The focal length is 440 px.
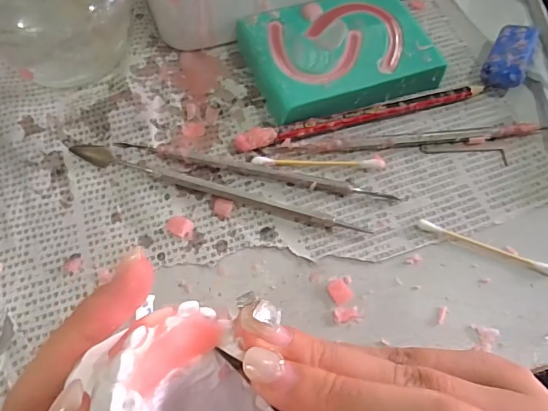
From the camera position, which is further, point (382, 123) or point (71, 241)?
point (382, 123)

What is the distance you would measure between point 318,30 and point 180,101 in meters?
0.10

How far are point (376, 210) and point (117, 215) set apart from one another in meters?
0.14

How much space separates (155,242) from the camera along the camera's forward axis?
22.3cm

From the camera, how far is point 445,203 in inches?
9.53

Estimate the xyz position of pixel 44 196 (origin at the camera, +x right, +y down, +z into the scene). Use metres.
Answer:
(-0.121, -0.005, 0.232)

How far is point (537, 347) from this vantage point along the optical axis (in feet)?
0.69

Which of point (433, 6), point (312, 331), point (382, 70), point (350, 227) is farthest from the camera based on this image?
point (433, 6)

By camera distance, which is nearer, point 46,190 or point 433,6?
point 46,190

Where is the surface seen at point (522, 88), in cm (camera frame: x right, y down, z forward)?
(15.9, -7.5, 28.3)

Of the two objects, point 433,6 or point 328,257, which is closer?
point 328,257

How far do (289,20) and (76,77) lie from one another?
5.31 inches

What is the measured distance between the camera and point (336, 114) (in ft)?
0.83

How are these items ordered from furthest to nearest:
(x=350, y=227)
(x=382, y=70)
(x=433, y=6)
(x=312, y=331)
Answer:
(x=433, y=6), (x=382, y=70), (x=350, y=227), (x=312, y=331)

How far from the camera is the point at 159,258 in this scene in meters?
0.22

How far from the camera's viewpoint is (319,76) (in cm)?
25.2

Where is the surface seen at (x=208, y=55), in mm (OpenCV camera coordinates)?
(-42, -96, 283)

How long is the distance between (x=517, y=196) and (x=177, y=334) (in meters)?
0.21

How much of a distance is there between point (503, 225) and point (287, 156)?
12.2 cm

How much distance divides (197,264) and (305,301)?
0.183 feet

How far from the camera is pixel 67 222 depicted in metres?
0.23

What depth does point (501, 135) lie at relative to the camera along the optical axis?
10.19 inches

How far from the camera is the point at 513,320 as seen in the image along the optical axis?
21.6 cm
